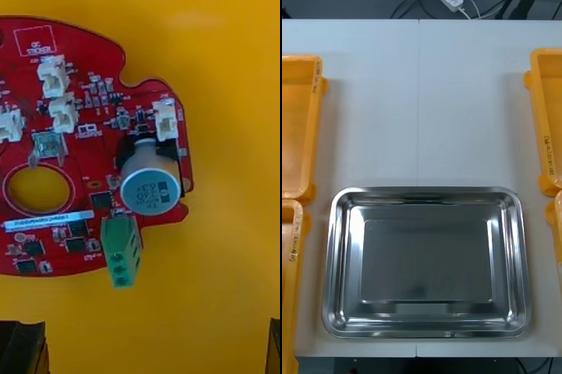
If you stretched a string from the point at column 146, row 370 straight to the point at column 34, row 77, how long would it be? ~126mm.
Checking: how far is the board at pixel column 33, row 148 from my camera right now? ~138mm.
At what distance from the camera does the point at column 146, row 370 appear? ~201mm.
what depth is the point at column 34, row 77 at ~126mm.
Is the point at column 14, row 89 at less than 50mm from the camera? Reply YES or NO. NO.
